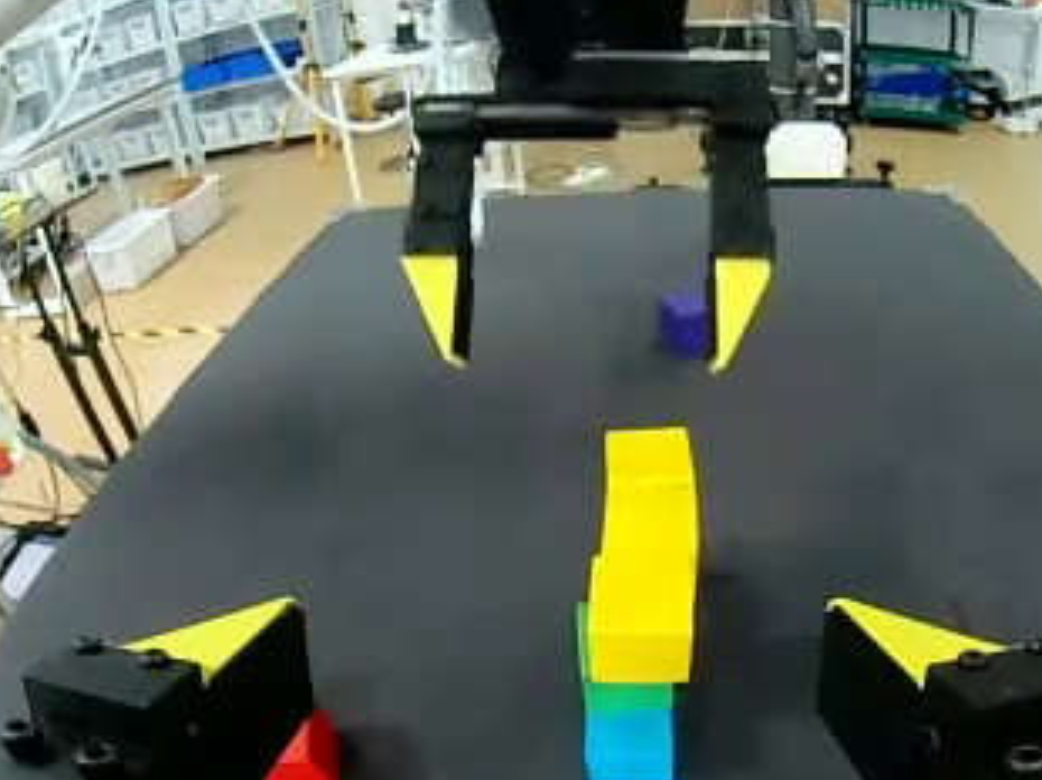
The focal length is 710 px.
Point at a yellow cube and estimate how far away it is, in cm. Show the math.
Pixel: (640, 590)
Opposite edges: (589, 618), (694, 618)
Apparent size = 694 - 589 = 105 px
Real size ~ 3.0 cm
Depth = focal length * real size / apparent size = 710 * 3.0 / 105 = 20.3 cm
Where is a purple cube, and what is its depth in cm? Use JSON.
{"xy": [684, 317], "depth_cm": 45.2}
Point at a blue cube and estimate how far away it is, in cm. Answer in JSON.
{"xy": [623, 741], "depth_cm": 22.0}
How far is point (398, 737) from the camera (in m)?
0.248
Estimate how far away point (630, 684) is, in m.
0.216
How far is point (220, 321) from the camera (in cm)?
224.0
